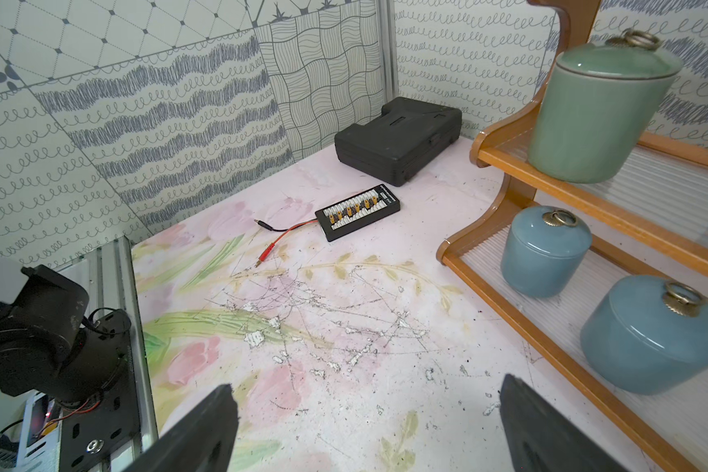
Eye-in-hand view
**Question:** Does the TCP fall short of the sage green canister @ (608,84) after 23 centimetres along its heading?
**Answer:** no

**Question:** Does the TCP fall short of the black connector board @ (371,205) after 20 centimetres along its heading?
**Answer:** yes

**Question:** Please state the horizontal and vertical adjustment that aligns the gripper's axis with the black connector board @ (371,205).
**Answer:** 0.5 centimetres to the right, then 7.9 centimetres down

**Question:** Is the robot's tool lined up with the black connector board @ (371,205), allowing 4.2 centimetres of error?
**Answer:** no

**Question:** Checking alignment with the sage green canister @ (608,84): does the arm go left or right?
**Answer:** right

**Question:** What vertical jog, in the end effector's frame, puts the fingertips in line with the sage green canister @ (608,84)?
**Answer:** 9.3 centimetres up

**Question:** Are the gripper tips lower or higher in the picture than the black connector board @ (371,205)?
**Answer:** lower

